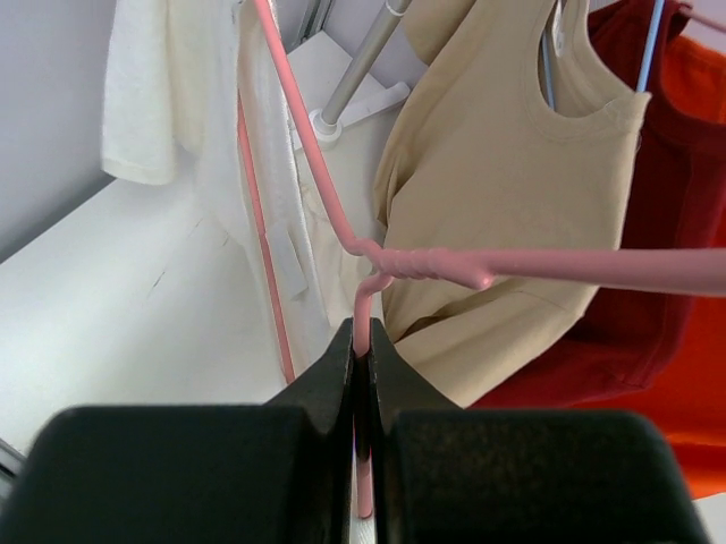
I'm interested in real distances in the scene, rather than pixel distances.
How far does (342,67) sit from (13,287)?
0.564 metres

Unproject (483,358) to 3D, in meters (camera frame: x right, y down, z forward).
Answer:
(0.087, 0.062, 0.329)

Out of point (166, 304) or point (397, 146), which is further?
point (397, 146)

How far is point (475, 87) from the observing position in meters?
0.461

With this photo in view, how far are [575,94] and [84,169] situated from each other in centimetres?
52.1

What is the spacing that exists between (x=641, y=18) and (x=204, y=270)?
21.31 inches

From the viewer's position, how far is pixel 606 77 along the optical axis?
0.298 metres

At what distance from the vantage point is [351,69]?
542 mm

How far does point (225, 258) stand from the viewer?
572mm

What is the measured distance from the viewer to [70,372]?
473mm

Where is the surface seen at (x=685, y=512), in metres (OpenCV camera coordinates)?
(0.022, 0.016, 0.030)

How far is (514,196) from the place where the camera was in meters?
0.378

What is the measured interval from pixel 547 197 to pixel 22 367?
537 millimetres

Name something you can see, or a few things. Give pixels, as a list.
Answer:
- pink hanger (427, 264)

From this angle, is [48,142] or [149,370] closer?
[48,142]

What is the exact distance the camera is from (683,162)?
302 mm

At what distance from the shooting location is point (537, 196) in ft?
1.150

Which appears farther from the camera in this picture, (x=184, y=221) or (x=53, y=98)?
(x=184, y=221)
